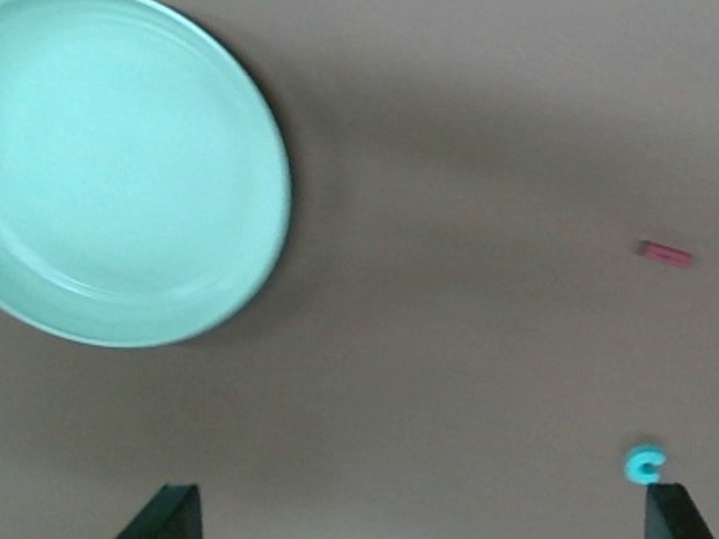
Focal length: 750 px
For the jaws to point directly at the green plate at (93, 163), the camera frame direction is up.
The approach depth from the fingertips to the green plate is about 9.9 inches.
